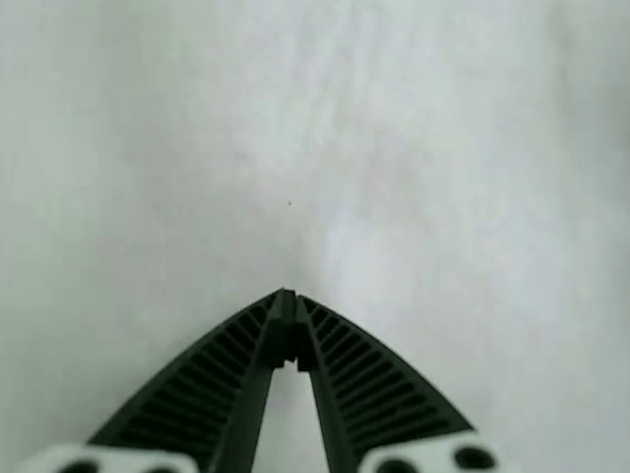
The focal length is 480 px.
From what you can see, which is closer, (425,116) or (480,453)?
(480,453)

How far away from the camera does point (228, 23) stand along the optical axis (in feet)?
0.510

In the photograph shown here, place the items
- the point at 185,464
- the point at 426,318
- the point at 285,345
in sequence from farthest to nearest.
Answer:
1. the point at 426,318
2. the point at 285,345
3. the point at 185,464

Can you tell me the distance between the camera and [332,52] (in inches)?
5.82

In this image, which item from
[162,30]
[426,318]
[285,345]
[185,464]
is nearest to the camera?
[185,464]

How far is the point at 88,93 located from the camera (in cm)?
16.4

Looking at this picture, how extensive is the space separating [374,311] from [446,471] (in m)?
0.070

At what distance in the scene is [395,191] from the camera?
14.2 centimetres

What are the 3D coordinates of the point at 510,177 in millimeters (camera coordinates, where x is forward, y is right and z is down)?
(135, 55, -17)

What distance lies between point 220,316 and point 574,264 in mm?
103

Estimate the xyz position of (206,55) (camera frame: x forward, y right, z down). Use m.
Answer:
(0.156, -0.035, -0.058)

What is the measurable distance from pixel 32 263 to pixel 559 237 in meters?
0.166

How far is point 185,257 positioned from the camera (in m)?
0.154

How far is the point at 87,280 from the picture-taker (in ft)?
0.525

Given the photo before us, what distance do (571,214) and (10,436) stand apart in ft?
0.621

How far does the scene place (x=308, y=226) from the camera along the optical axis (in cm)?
14.6

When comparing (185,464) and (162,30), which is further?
(162,30)

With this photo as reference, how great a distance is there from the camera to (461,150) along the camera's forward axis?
138mm

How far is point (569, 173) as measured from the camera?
13.2 cm

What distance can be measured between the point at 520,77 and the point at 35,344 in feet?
0.568

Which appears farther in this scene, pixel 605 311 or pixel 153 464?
pixel 605 311

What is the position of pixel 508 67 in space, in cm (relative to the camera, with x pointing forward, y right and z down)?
(13.7, 5.5, -4.8)

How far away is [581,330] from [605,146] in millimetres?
50
